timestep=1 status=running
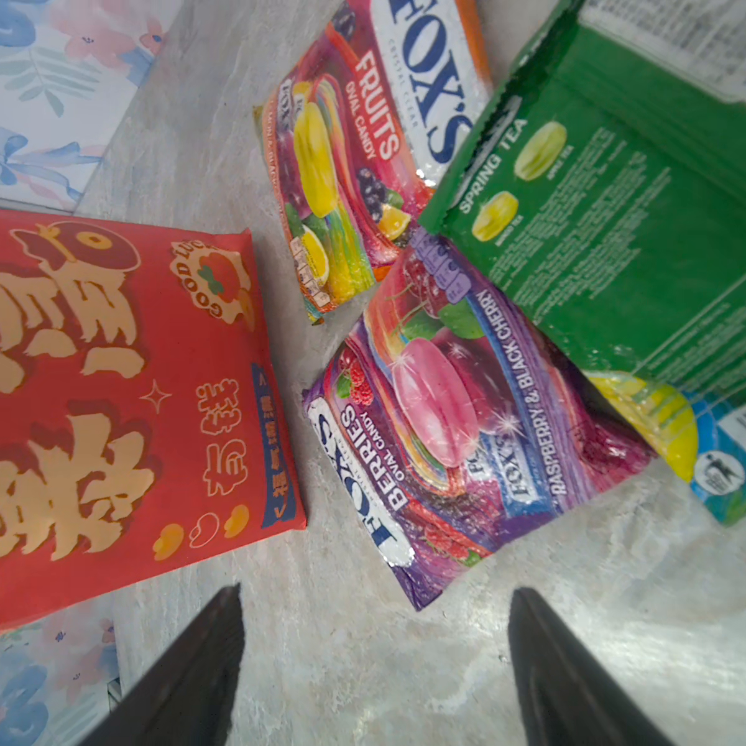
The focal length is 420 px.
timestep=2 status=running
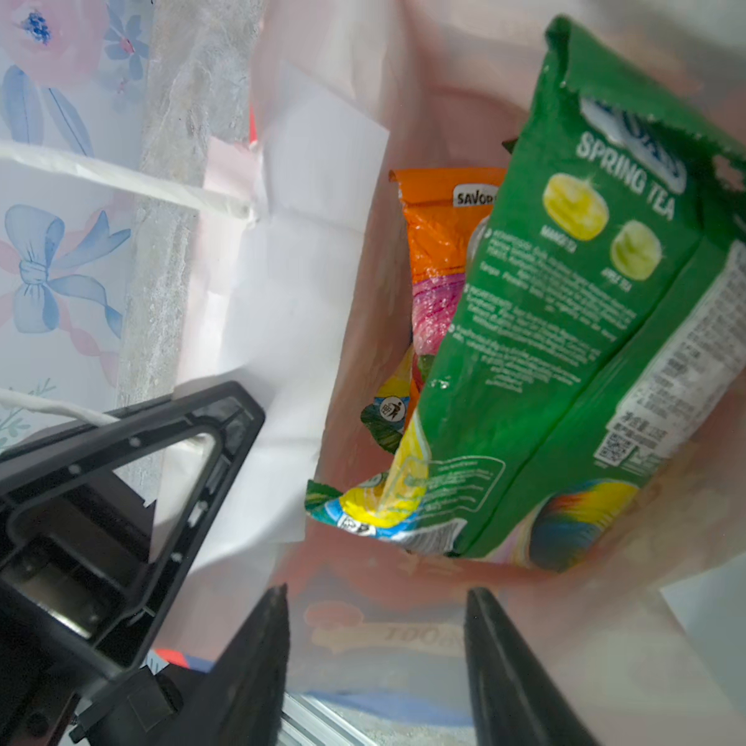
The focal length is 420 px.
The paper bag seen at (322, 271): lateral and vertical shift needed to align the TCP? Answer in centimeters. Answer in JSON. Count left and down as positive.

{"left_cm": 1.4, "down_cm": -5.8}

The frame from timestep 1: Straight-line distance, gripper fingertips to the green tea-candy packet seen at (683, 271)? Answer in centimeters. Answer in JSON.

{"estimate_cm": 12.1}

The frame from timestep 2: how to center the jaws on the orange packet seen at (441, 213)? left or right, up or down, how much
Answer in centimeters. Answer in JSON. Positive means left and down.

{"left_cm": -2.2, "down_cm": -7.0}

